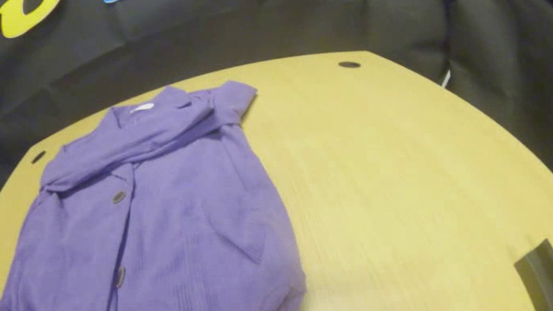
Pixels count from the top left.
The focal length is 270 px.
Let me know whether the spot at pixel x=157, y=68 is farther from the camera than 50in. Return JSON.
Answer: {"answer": false}
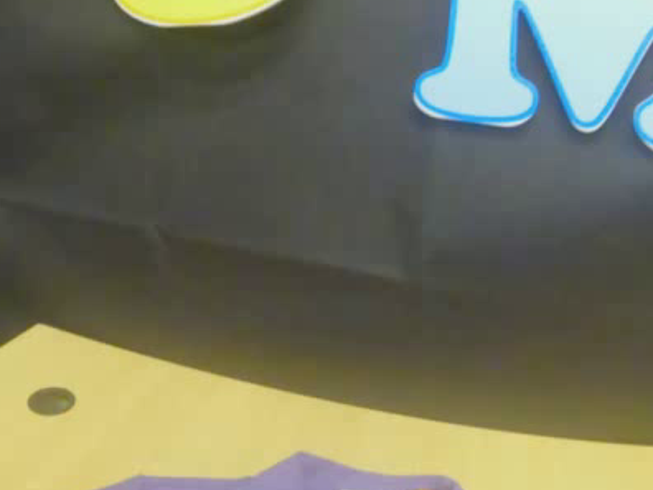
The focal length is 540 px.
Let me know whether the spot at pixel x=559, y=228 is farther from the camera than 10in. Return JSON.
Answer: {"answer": true}
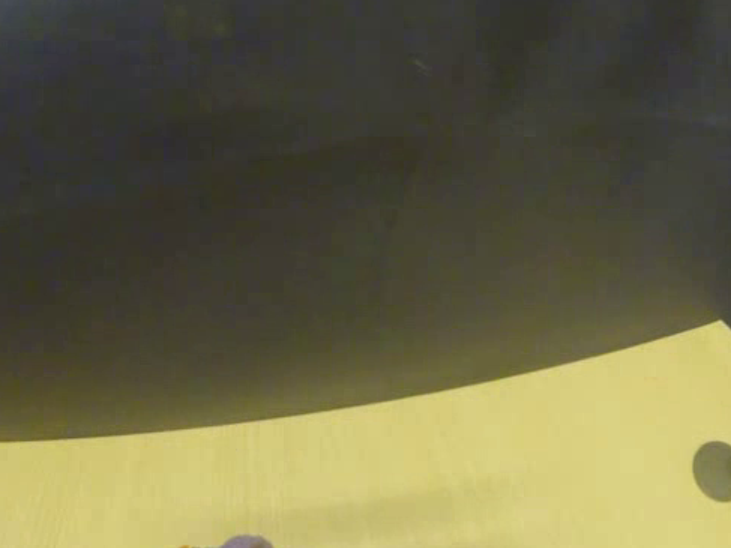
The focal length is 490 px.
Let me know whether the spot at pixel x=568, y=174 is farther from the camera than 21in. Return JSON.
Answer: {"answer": false}
